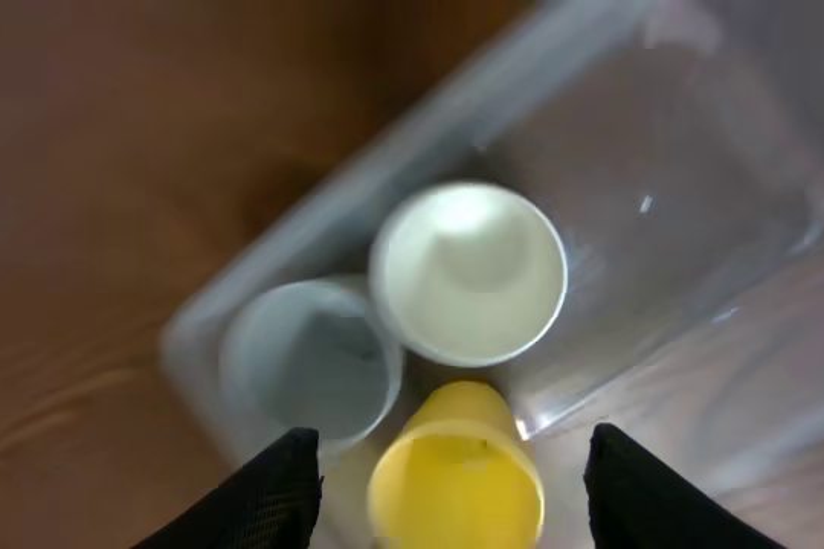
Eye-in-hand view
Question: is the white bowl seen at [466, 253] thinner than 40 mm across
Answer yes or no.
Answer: No

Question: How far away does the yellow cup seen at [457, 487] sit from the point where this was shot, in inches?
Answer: 9.6 in

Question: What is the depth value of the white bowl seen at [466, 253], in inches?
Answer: 7.9 in

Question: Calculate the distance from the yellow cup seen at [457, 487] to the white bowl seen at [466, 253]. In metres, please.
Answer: 0.121 m

